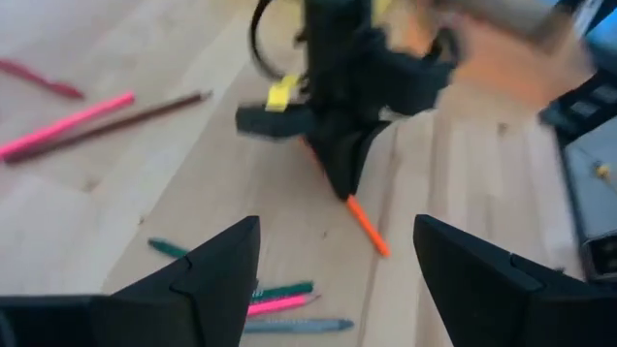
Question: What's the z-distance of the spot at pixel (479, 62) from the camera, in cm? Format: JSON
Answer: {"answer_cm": 43.6}

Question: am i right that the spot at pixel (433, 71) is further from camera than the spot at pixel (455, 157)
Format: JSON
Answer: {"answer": false}

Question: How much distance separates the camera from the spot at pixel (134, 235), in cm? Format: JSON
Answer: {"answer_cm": 23.7}

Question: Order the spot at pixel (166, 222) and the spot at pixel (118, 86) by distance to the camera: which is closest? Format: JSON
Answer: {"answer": "spot at pixel (166, 222)"}

